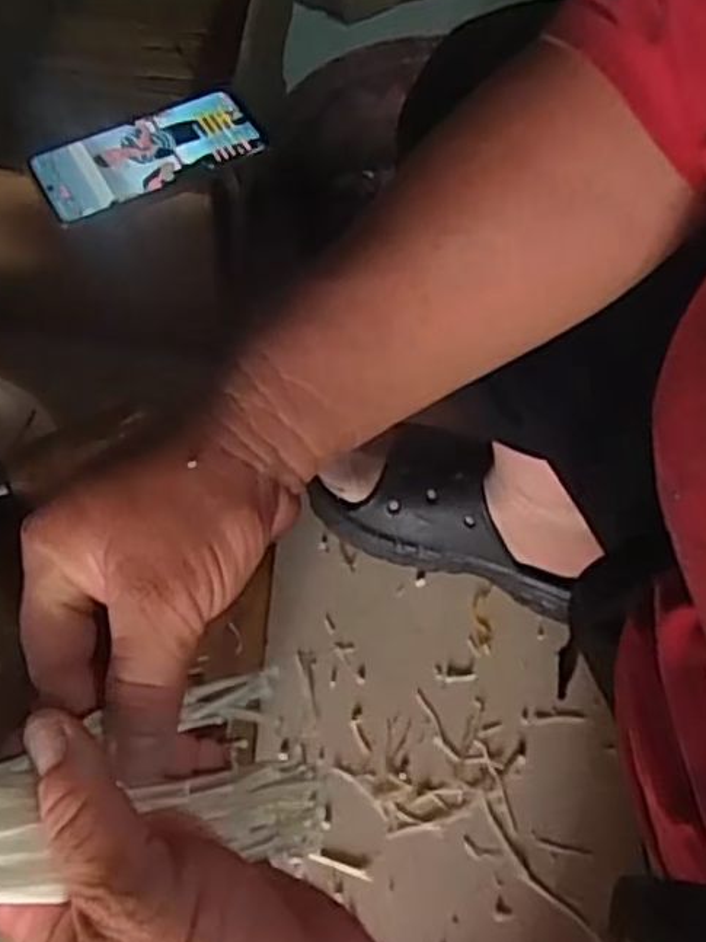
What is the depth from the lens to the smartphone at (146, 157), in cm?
60.7
